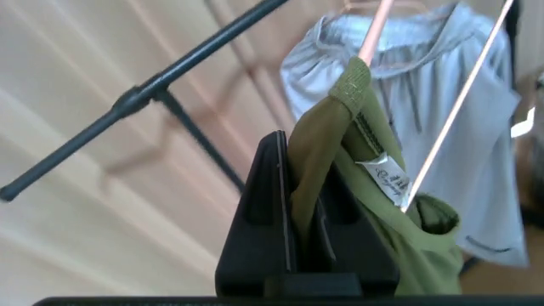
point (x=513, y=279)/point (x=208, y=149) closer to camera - Point (x=208, y=149)
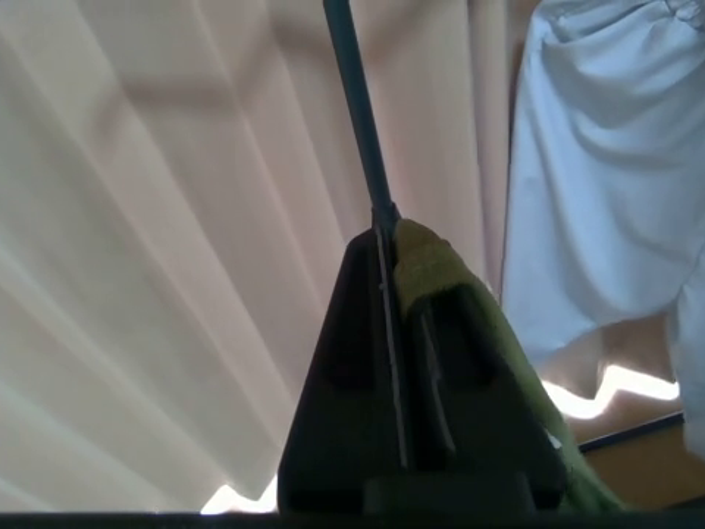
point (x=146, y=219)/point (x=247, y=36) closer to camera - Point (x=247, y=36)
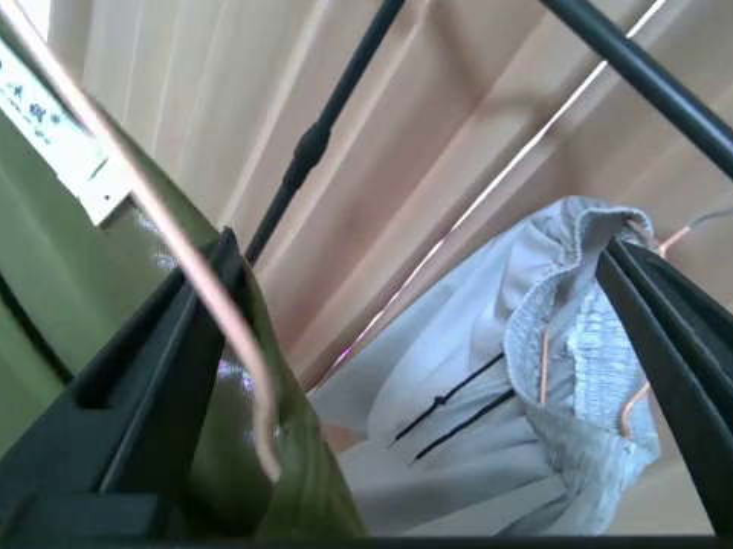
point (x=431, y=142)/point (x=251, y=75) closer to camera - Point (x=431, y=142)
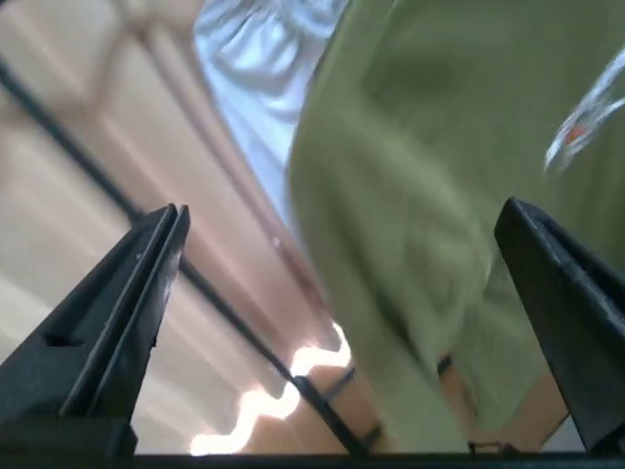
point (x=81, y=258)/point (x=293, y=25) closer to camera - Point (x=293, y=25)
